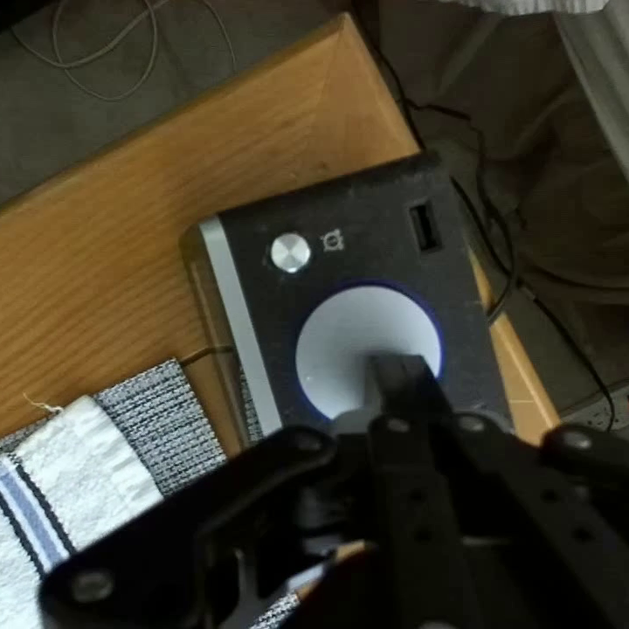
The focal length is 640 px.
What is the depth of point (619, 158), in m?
0.538
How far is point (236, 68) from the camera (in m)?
0.876
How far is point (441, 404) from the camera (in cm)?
13.9
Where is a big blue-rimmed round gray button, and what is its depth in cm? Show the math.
Pixel: (346, 342)
Opposite edges: (297, 374), (425, 313)
Apparent size = √((425 − 297)² + (374 − 313)²) = 142 px
Physical size ≈ 3.8 cm
Distance from the camera = focal length × physical size / apparent size = 640 × 3.8 / 142 = 17.1 cm
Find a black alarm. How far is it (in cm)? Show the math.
Pixel: (368, 262)
Opposite edges: (237, 349), (475, 279)
Apparent size = √((475 − 237)² + (349 − 279)²) = 248 px
Physical size ≈ 6.6 cm
Distance from the camera = focal length × physical size / apparent size = 640 × 6.6 / 248 = 17.0 cm
